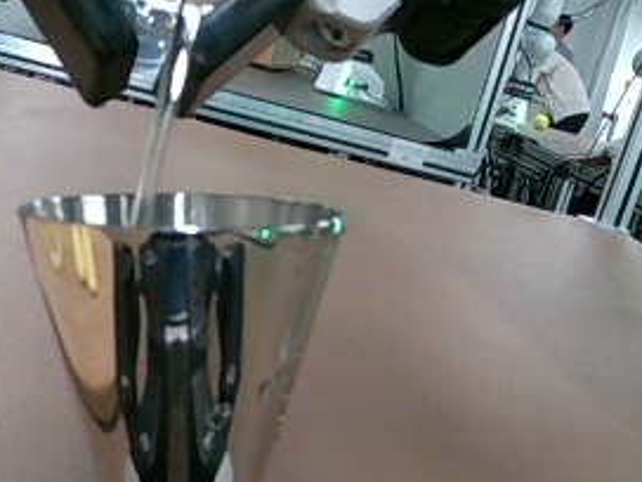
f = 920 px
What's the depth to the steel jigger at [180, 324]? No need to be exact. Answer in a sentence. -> The steel jigger at [180, 324] appears at a camera distance of 113 millimeters.
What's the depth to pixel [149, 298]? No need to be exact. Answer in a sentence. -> Pixel [149, 298] appears at a camera distance of 112 millimeters.
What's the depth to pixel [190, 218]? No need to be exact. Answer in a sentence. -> Pixel [190, 218] appears at a camera distance of 137 millimeters.
